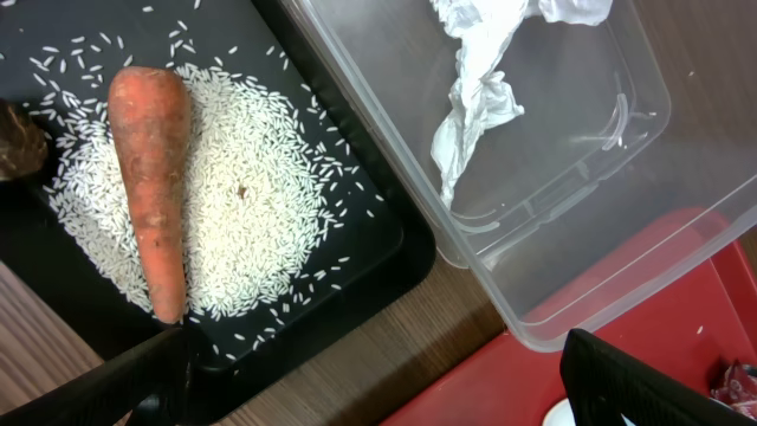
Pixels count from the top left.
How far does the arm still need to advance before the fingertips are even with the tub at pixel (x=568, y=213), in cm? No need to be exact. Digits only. 17
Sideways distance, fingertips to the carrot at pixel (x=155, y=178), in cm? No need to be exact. left by 12
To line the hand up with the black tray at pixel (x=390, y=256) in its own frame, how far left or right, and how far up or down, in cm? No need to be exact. right by 1 and down by 7
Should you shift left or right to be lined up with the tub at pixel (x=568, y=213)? right
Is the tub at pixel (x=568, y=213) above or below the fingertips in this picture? above
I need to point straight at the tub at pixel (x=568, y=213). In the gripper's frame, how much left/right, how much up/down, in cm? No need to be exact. right by 14 and down by 5
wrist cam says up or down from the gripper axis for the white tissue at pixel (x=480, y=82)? up
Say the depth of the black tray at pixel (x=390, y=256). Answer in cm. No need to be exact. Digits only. 26
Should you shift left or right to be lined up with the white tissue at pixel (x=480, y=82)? right
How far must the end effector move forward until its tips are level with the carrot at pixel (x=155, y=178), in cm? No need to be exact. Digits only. 11
